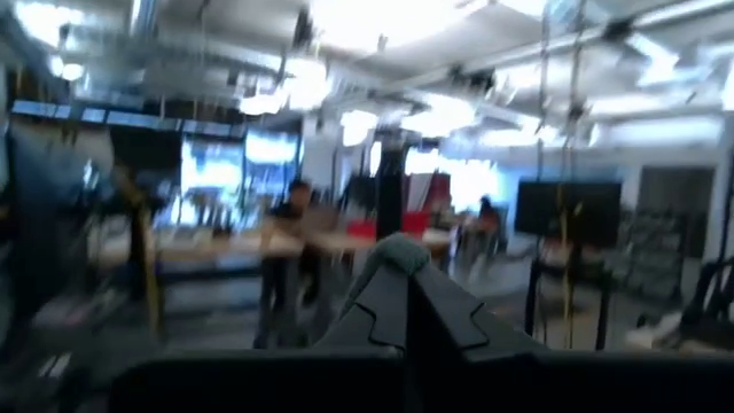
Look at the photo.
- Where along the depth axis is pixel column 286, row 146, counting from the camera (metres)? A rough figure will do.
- Depth: 3.9 m.
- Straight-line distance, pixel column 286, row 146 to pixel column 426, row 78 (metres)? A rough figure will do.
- Estimated: 1.6 m.
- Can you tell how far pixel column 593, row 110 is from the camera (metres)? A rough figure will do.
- Its depth is about 3.8 m.
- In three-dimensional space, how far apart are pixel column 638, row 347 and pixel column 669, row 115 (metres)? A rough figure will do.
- 2.6 m
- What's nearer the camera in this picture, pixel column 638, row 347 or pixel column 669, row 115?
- That would be pixel column 638, row 347.
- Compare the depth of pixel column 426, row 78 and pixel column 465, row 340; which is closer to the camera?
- Pixel column 465, row 340 sits closer.
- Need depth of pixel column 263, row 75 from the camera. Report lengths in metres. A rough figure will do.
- Close to 3.8 m.
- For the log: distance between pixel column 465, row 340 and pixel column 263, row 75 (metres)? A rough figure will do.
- Close to 4.2 m.
